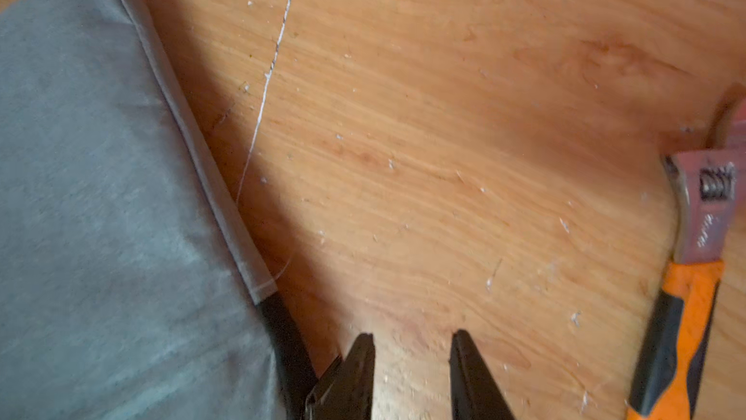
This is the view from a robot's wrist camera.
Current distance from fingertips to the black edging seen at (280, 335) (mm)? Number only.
123
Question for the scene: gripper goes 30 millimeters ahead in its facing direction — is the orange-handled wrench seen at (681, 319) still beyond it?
Yes.
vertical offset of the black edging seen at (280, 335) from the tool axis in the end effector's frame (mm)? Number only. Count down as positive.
74
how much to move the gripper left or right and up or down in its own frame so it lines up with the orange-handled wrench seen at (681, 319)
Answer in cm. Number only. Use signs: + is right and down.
(14.1, 5.6)
